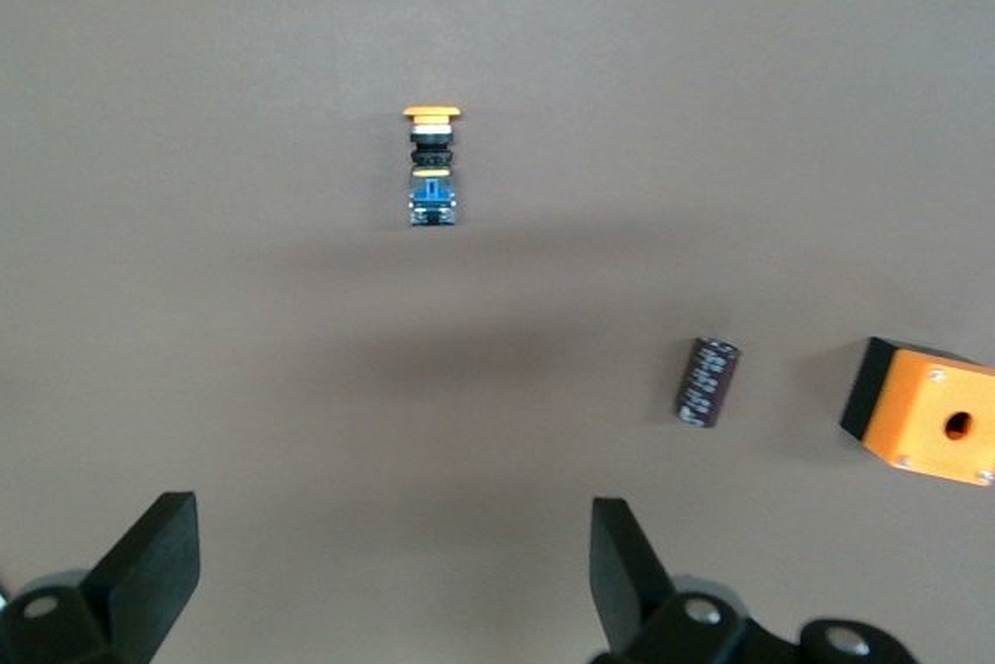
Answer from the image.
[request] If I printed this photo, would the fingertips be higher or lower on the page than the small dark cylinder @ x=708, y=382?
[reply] In the photo, the fingertips appear lower than the small dark cylinder @ x=708, y=382.
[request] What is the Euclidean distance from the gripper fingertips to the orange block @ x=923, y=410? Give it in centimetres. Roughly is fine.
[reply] Something like 45 cm.
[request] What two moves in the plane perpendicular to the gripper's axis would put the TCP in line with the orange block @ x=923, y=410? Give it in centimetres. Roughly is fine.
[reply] You'd move 34 cm right and 7 cm down.
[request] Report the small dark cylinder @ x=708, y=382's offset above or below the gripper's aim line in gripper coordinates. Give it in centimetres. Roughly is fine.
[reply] Go 6 cm down.
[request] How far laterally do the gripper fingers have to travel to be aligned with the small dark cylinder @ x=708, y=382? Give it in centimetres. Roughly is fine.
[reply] Close to 21 cm right.
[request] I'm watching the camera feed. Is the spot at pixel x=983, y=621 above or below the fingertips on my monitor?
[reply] The spot at pixel x=983, y=621 appears below the fingertips in the image.
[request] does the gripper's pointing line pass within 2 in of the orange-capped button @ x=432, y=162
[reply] No.
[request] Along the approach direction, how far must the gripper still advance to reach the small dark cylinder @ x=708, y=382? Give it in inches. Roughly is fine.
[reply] Something like 13 in.
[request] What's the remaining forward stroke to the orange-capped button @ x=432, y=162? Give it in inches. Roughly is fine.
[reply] 12 in.
